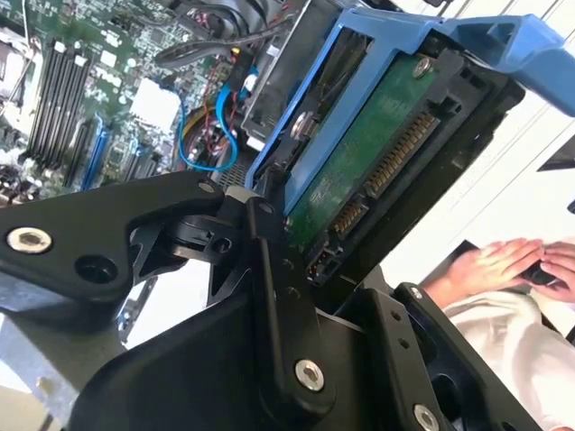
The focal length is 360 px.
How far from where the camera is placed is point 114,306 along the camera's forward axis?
6.5 centimetres

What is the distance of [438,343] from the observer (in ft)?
0.342

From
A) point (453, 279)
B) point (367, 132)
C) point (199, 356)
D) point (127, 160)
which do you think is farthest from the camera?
point (453, 279)

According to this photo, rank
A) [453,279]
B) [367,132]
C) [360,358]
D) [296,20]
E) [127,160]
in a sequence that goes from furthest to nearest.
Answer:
[453,279] → [127,160] → [296,20] → [367,132] → [360,358]

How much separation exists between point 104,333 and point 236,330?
0.083ft

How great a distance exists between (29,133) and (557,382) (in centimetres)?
111.9

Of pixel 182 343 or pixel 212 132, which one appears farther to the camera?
pixel 212 132

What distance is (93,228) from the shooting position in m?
0.074

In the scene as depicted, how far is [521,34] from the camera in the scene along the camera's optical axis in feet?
0.234

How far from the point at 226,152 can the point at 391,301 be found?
0.278 meters

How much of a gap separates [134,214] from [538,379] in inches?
41.21

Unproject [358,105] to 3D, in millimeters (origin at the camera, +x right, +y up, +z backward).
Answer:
(24, 36, -118)

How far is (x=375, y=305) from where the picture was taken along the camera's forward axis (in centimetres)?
9.8

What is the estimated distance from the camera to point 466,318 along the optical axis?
858 millimetres

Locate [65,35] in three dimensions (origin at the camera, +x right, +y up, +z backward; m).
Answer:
(-0.224, 0.182, -0.355)

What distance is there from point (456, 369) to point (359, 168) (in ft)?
0.203

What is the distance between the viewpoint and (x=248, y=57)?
1.021 ft

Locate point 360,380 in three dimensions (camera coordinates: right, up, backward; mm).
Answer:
(16, -37, -80)

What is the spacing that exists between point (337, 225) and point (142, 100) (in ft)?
1.140

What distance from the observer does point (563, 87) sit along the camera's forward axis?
7.1 cm

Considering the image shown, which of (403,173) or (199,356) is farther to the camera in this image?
(403,173)

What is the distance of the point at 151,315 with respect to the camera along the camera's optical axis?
560mm

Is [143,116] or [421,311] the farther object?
[143,116]
